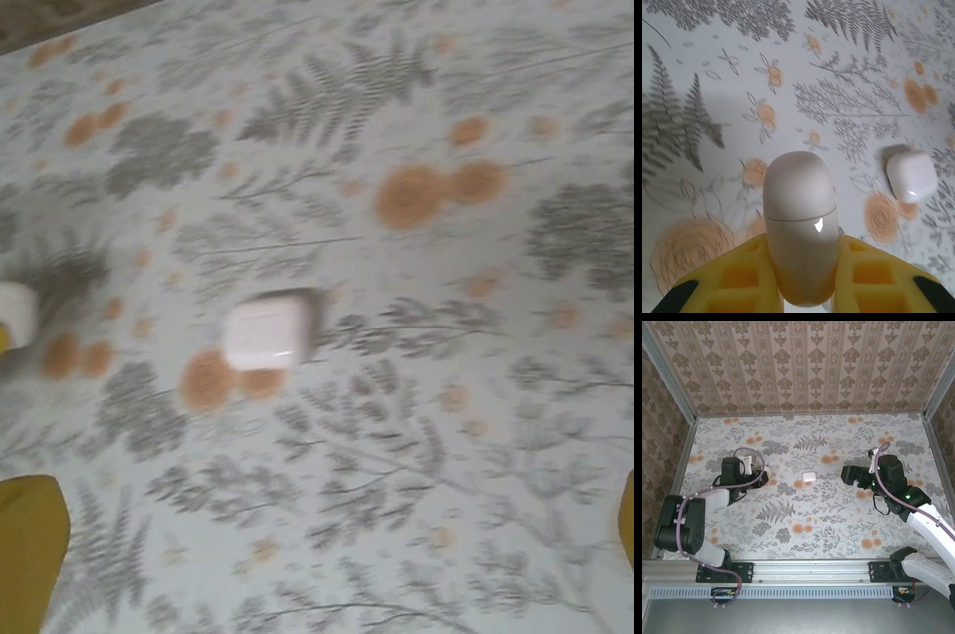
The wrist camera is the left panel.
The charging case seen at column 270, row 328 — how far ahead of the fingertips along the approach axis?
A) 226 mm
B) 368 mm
A
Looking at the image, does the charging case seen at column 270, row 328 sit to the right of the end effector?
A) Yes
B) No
B
